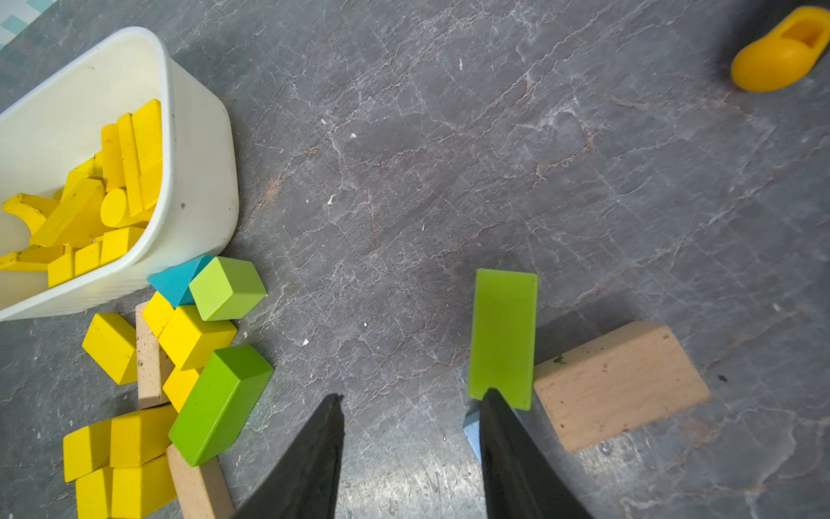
If a robot mixed up left and right and fetched what it thought was the left one of the tan wedge-like block seen at (619, 386) and the pale blue block seen at (470, 431) in this image, which would it bring, the pale blue block seen at (470, 431) or the tan wedge-like block seen at (619, 386)? Answer in JSON. Answer: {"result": "the tan wedge-like block"}
Pushing the tan wedge-like block seen at (619, 386) in a straight line until it touches the pale blue block seen at (470, 431): which way does the tan wedge-like block seen at (619, 386) travel in the camera's view, right or left? Answer in JSON. Answer: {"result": "left"}
